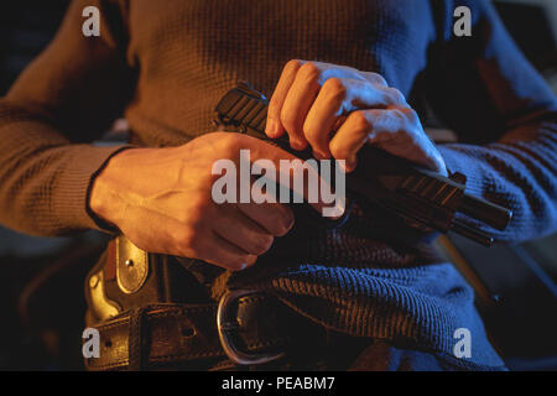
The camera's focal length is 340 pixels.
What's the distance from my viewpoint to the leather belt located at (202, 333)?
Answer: Depth: 0.289 meters.
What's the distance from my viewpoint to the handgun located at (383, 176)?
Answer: Depth: 0.260 meters.
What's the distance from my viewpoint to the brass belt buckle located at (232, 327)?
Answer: Depth: 0.282 meters.
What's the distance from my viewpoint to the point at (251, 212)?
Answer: Depth: 0.258 meters.
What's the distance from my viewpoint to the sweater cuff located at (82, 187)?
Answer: Depth: 0.304 meters.
